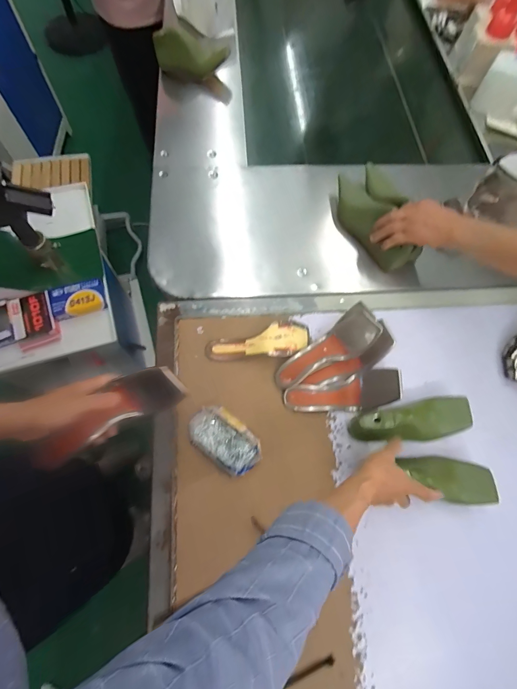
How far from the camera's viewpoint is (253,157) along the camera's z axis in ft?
3.285

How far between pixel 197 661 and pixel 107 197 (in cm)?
171.9

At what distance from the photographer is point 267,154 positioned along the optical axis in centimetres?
100.0

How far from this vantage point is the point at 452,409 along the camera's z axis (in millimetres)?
587

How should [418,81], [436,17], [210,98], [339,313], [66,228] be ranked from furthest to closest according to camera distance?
[418,81]
[436,17]
[210,98]
[66,228]
[339,313]

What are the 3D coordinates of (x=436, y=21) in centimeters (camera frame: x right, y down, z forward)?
(61.9, -112.4, 109.9)

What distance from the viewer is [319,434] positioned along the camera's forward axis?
2.012ft

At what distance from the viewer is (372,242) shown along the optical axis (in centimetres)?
72.4

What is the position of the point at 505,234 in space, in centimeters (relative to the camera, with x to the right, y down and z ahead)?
(42.6, -19.0, 54.6)

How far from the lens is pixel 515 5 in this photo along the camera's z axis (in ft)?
2.855

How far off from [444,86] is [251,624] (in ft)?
5.521

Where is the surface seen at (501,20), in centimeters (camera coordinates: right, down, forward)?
(68.7, -91.6, 89.5)

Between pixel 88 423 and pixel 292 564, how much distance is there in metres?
0.314

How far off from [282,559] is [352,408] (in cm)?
35.9

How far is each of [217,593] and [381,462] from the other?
30.7cm

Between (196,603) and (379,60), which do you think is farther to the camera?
(379,60)

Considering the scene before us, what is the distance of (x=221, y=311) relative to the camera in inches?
26.83

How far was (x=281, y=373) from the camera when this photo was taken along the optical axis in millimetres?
616

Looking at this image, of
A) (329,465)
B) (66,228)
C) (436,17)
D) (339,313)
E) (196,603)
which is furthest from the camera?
(436,17)

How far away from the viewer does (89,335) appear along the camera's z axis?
2.370 ft

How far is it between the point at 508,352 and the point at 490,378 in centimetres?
6.6

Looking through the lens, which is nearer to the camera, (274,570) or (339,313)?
(274,570)

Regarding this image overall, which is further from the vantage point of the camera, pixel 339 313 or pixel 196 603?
pixel 339 313
